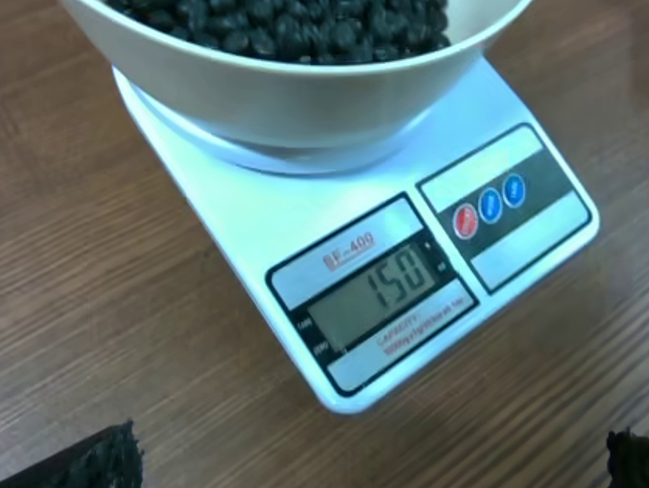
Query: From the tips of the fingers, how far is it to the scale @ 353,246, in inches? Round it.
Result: Looks like 4 in.
